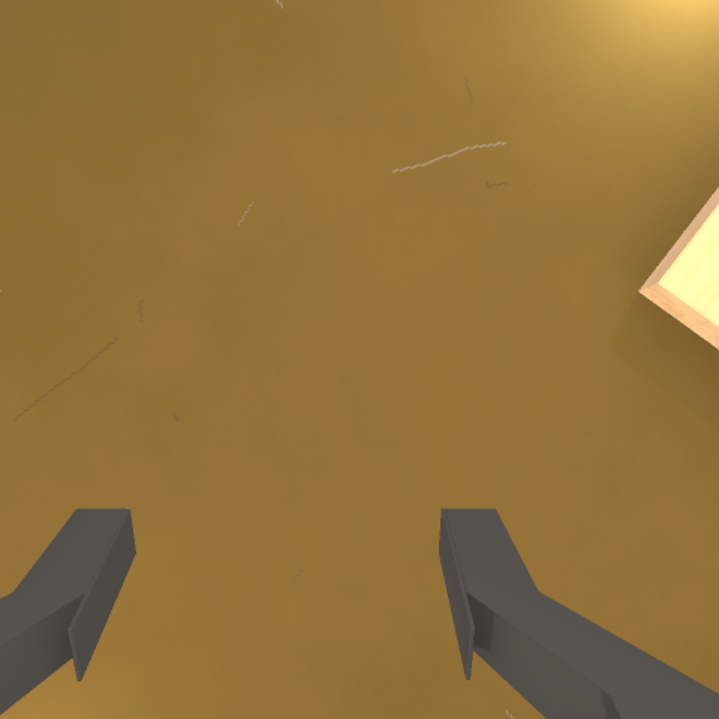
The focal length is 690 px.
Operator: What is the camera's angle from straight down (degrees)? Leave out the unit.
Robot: 4
